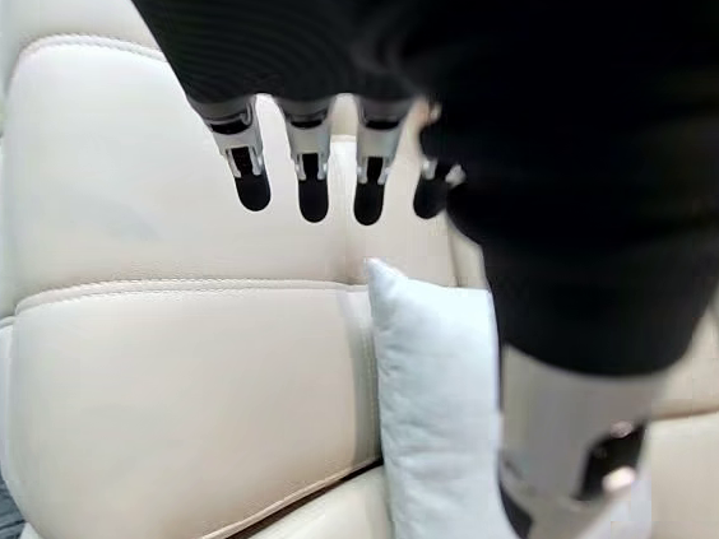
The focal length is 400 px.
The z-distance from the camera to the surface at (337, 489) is 405 mm.
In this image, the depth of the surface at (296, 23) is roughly 67 mm.
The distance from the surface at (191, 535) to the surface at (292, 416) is 120 mm.
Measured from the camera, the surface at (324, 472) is 407 mm away.
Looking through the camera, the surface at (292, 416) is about 390 mm away.
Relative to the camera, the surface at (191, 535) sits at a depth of 314 mm.
